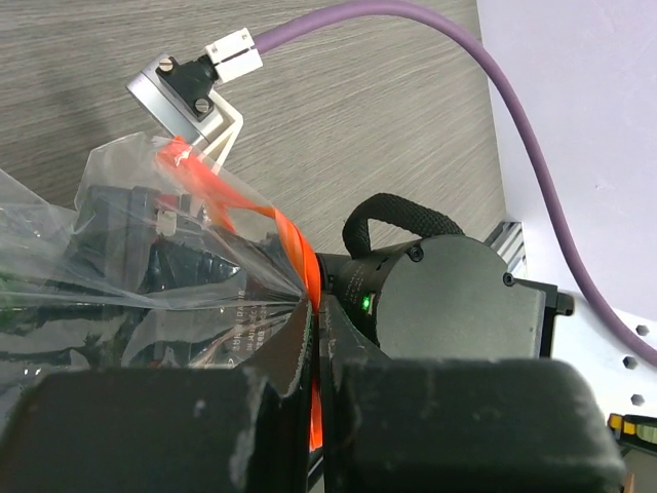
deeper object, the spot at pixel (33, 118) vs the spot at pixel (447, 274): spot at pixel (33, 118)
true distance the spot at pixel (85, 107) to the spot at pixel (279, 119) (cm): 14.8
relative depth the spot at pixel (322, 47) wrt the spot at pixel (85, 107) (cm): 13.6
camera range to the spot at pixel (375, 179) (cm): 43.6
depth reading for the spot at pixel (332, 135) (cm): 38.4
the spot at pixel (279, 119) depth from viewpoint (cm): 33.8
